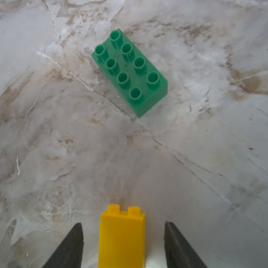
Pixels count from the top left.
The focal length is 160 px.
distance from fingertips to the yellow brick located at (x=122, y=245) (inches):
0.9
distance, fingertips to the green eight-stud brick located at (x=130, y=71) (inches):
4.2
